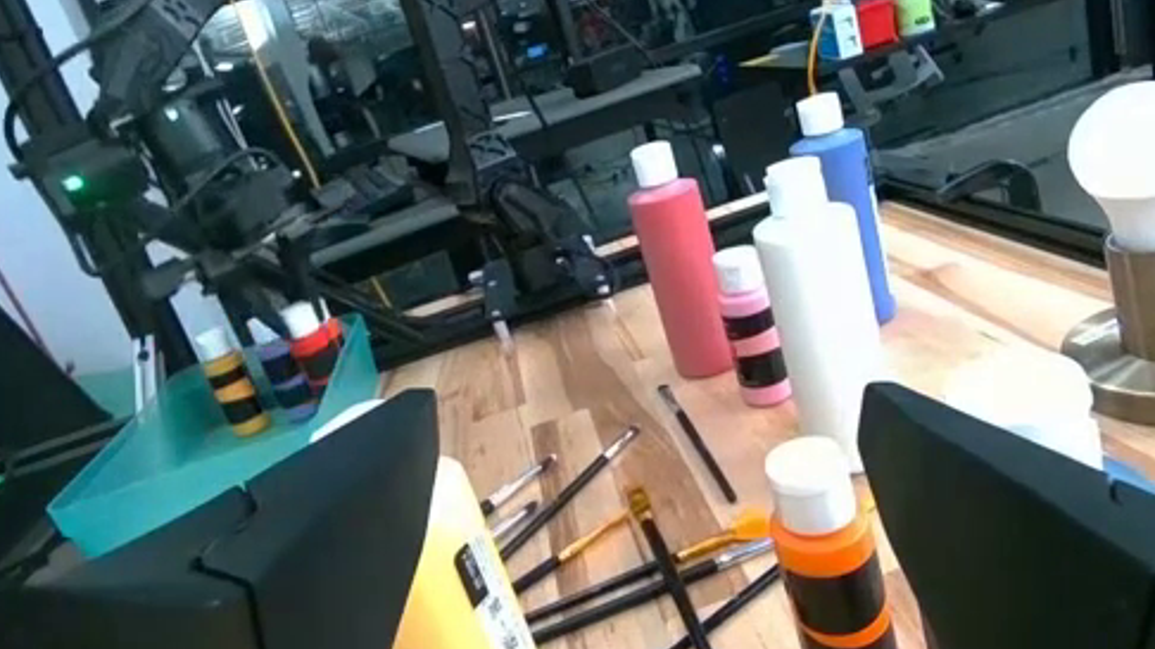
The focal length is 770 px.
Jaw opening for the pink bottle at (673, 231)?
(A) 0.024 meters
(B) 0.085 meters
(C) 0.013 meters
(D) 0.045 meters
D
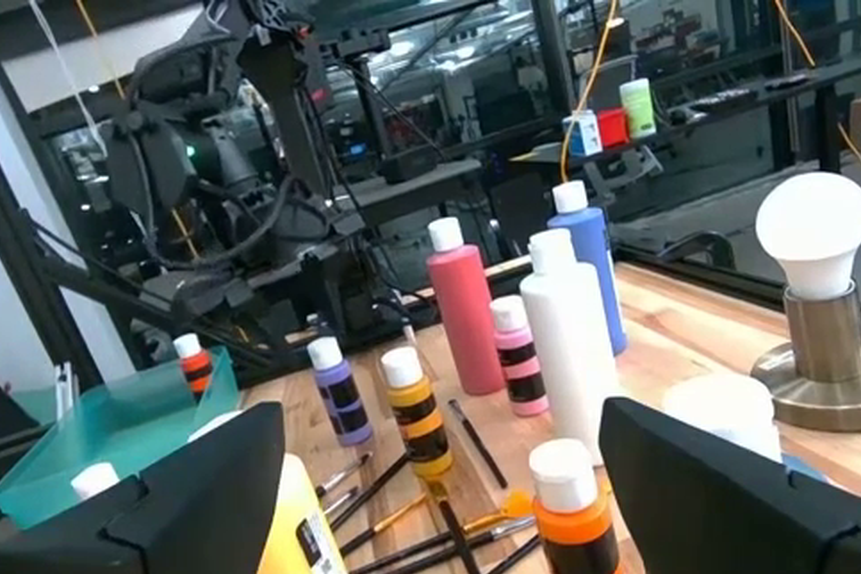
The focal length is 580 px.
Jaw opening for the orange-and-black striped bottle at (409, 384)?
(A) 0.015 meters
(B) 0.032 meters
B
